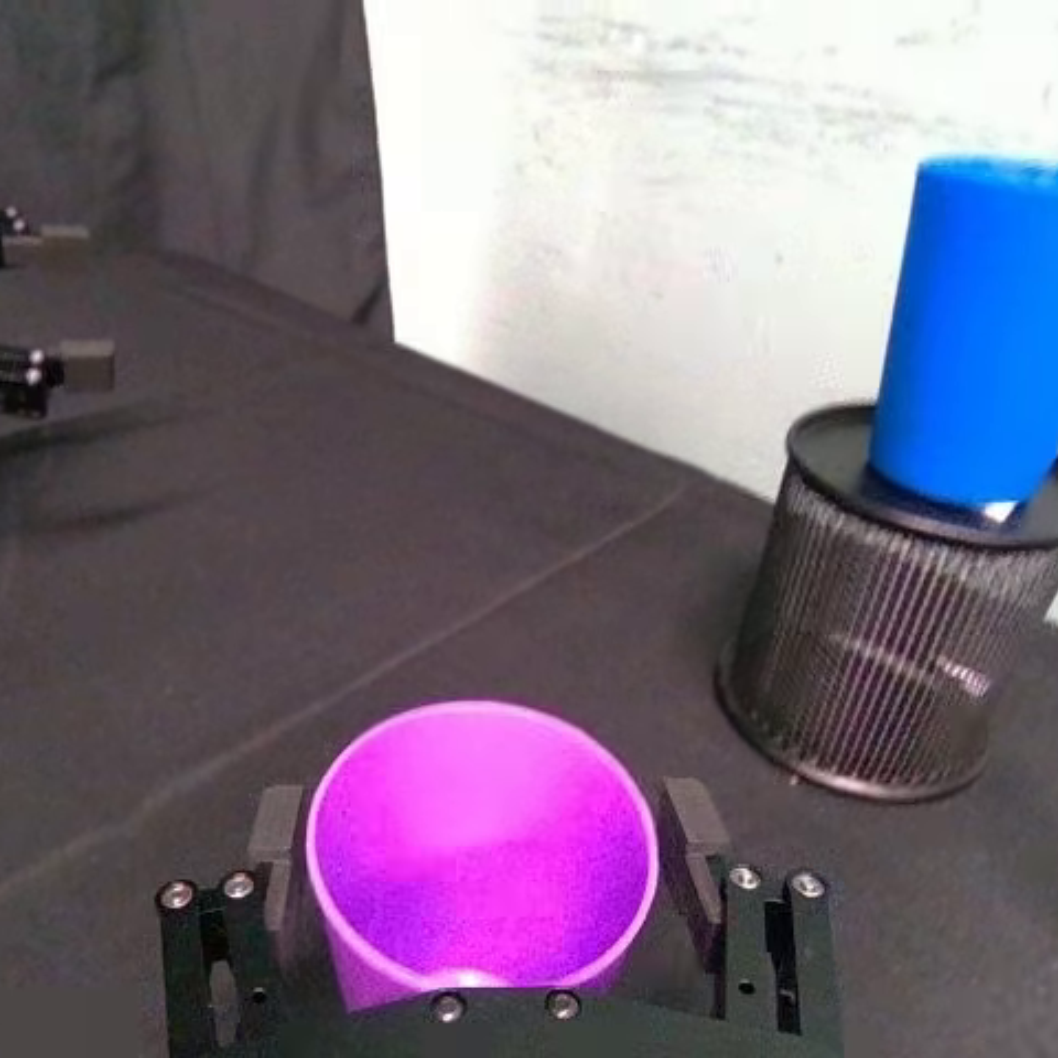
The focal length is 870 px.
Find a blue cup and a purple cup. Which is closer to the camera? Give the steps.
Blue cup: at (1010, 298), depth ≈ 20.4 cm
Purple cup: at (481, 843), depth ≈ 16.9 cm
Depths: 16.9 < 20.4
Answer: purple cup
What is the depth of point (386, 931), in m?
0.167
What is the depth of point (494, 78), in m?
0.819
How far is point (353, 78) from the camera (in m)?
0.802
